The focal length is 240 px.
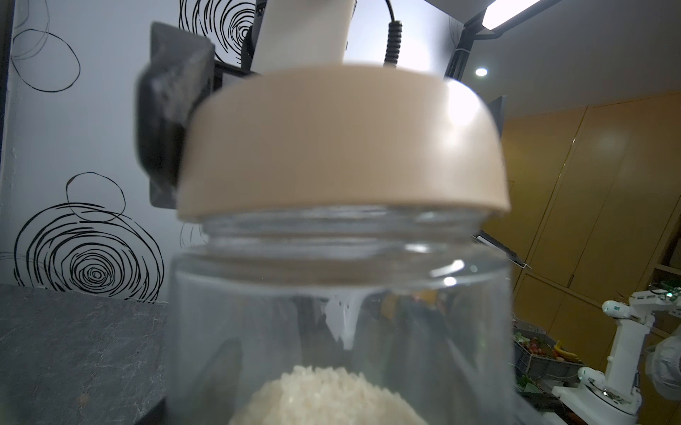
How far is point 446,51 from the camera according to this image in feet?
2.307

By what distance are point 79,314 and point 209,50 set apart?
0.716m

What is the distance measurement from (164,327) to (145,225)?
0.249 m

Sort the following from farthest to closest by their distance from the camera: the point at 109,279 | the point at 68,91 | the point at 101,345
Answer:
the point at 109,279
the point at 68,91
the point at 101,345

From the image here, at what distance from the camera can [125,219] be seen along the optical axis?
0.603m

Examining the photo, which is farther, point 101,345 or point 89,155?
point 89,155

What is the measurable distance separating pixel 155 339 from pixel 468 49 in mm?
1056

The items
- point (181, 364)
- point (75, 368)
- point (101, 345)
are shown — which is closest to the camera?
point (181, 364)

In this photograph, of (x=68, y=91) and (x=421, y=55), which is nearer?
(x=68, y=91)

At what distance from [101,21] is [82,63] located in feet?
0.316

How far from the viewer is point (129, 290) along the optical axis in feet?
2.091

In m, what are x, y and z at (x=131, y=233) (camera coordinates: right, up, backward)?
(-0.534, -0.043, -0.612)

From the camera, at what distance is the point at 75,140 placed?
54.8 cm

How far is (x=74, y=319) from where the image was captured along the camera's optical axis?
19.49 inches

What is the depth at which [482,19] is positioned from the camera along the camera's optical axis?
0.608m

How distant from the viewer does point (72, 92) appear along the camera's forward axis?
0.530 m

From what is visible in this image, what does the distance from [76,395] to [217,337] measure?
21.52 inches

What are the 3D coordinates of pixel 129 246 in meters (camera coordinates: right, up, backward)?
(-0.543, -0.076, -0.618)

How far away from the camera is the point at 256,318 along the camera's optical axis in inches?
2.46

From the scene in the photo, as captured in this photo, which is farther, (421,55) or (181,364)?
(421,55)

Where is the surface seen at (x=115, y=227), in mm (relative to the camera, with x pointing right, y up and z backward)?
(-566, -28, -600)

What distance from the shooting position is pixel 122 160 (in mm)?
576

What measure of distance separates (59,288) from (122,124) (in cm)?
42.5
